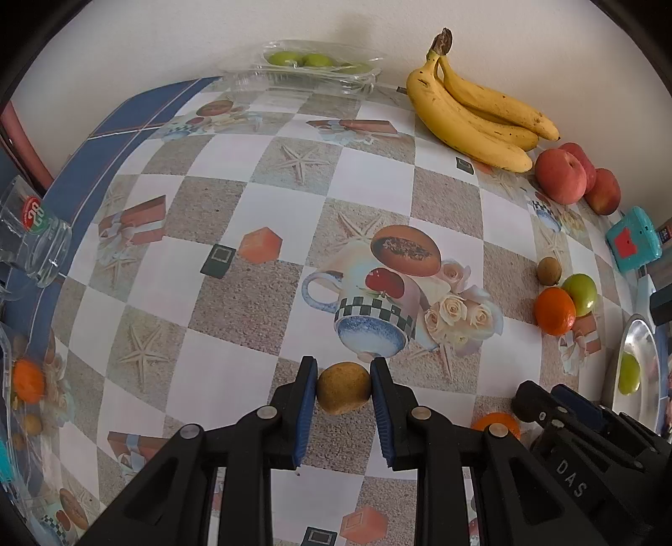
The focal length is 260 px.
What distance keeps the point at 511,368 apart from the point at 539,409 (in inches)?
1.57

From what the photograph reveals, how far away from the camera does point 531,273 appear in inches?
7.17

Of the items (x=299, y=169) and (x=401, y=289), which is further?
(x=299, y=169)

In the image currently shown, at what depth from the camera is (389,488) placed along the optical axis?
124mm

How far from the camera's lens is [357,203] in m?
0.188

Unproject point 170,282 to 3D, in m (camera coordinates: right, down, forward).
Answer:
(-0.122, -0.009, 0.157)

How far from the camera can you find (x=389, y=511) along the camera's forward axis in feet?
0.386

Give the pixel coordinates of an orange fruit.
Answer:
[498, 418]

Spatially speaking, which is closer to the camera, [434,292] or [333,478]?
[333,478]

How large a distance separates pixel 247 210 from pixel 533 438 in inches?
11.31

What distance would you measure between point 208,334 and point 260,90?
31.7 cm

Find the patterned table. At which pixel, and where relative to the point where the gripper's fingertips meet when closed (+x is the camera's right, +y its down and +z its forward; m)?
[235, 209], offset (-0.080, -0.100, 0.048)

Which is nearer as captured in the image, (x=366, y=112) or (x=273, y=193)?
(x=273, y=193)

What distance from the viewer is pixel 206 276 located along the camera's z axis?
0.160 metres

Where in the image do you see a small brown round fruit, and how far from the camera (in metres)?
(343,387), 0.102 metres

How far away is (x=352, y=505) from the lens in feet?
0.389

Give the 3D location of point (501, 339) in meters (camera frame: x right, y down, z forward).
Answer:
(0.118, 0.032, 0.161)

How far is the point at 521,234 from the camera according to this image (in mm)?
194

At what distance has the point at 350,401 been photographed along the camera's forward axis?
0.336ft

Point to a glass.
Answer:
(35, 234)

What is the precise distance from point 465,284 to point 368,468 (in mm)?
141
